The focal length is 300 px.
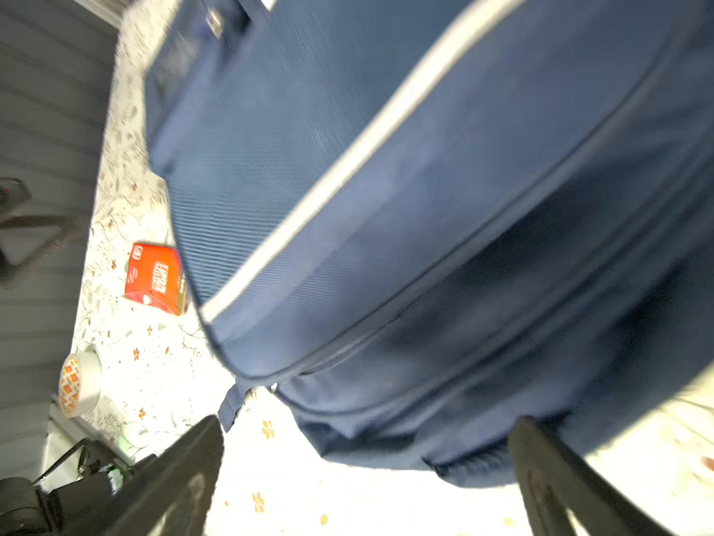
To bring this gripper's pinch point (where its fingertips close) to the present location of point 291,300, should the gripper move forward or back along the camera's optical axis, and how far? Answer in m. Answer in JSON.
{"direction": "forward", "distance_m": 0.041}

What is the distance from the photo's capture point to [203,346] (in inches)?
14.44

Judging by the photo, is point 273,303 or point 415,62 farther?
point 273,303

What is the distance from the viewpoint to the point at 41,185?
571 mm

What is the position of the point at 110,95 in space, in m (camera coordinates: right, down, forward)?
(-0.510, -0.338, 0.643)

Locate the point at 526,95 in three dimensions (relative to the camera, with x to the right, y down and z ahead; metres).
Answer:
(0.053, -0.050, 0.089)

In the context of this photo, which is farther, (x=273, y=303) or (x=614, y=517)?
(x=273, y=303)

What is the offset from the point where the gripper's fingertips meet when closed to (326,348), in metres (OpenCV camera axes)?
(-0.016, -0.017, 0.033)

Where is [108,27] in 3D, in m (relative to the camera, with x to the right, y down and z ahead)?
(-0.512, -0.468, 0.637)

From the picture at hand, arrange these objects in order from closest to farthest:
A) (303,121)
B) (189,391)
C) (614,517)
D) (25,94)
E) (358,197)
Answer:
(614,517) < (358,197) < (303,121) < (189,391) < (25,94)

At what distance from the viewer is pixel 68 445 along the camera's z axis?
1.793ft

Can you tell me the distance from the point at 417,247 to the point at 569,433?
10.6 centimetres

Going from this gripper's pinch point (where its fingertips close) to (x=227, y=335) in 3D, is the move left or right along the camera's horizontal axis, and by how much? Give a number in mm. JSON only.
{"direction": "left", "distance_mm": 67}

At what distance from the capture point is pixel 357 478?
241 millimetres

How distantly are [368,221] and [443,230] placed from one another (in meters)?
0.030

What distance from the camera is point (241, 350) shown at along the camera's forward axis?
14.8 centimetres

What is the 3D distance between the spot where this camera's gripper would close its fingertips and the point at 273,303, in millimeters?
70

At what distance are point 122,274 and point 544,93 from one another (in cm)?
59.9

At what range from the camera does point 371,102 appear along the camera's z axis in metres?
0.118

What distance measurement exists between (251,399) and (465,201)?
0.297m

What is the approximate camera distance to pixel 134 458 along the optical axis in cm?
42.5

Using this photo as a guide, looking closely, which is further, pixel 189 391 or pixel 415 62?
pixel 189 391

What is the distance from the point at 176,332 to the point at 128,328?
132 mm

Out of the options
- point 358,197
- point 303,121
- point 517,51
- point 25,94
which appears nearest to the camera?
point 517,51

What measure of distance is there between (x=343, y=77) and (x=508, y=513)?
0.244 meters

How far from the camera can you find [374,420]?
149 mm

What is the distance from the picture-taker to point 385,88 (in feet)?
0.377
